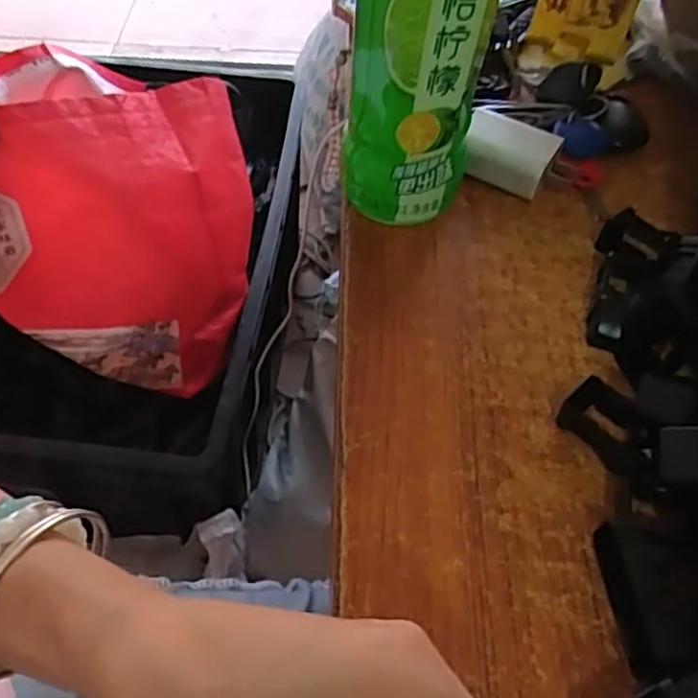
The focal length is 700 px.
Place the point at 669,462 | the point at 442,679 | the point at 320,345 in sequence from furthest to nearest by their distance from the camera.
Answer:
the point at 320,345 → the point at 669,462 → the point at 442,679

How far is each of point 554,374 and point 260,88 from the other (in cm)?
73.9

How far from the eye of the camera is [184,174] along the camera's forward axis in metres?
0.62

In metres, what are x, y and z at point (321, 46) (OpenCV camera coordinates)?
(-0.045, -0.496, 1.137)

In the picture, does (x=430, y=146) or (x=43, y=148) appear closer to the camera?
(x=430, y=146)

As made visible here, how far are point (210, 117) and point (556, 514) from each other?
1.668ft

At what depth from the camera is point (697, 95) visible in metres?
0.42

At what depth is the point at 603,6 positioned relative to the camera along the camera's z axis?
430 millimetres

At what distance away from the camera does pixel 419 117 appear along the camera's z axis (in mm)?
318

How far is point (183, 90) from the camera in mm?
643

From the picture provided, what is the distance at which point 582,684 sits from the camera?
9.82 inches

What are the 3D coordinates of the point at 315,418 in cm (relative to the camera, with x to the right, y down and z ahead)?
(-3.9, 8.0, 82.2)

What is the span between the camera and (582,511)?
0.939 feet

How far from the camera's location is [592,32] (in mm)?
438

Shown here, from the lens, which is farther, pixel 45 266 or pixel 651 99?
pixel 45 266

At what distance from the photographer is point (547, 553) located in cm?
27.6

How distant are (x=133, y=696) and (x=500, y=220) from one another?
0.29m

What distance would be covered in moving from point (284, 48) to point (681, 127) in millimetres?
1260

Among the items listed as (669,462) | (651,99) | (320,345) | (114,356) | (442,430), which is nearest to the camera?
(669,462)

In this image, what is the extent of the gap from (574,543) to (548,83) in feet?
0.96

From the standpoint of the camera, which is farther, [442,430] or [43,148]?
[43,148]

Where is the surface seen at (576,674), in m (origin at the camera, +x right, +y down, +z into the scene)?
(0.079, 0.112, 0.251)

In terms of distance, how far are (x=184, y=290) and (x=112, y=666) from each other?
0.49m
